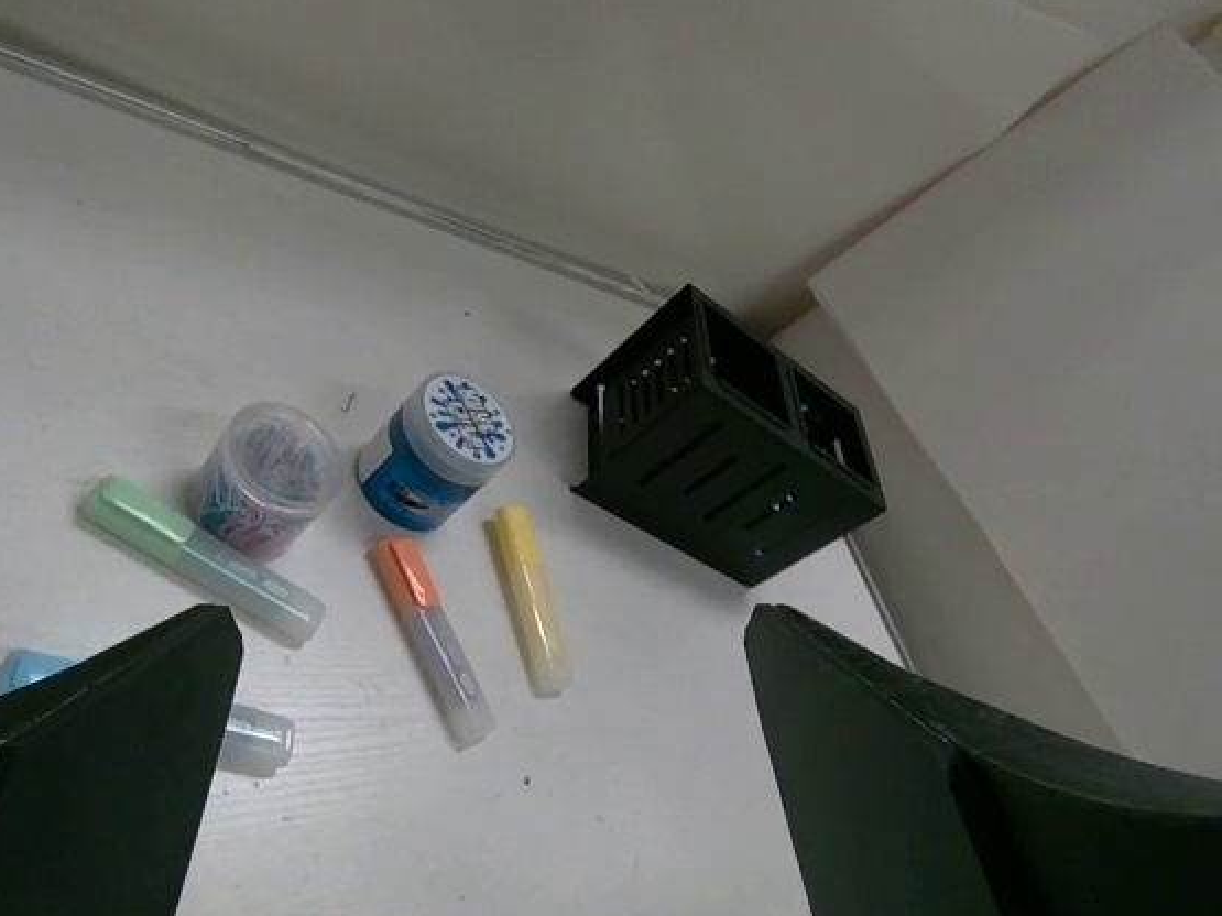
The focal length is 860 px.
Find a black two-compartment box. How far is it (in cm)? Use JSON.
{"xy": [725, 450], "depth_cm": 57.8}
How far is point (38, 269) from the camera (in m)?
0.431
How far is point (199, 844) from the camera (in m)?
0.344
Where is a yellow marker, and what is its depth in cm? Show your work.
Location: (540, 635)
Edges: (505, 508), (556, 695)
Span in pixels = √((556 - 505)² + (695 - 508)²) = 194 px
True span ≈ 11.8 cm
Depth = focal length × true span / span in pixels = 860 × 11.8 / 194 = 52.3 cm
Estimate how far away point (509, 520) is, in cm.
53.5
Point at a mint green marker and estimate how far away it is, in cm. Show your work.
Location: (124, 509)
Edges: (93, 491), (317, 626)
Span in pixels = √((317 - 93)² + (626 - 491)²) = 262 px
True span ≈ 11.7 cm
Depth = focal length × true span / span in pixels = 860 × 11.7 / 262 = 38.4 cm
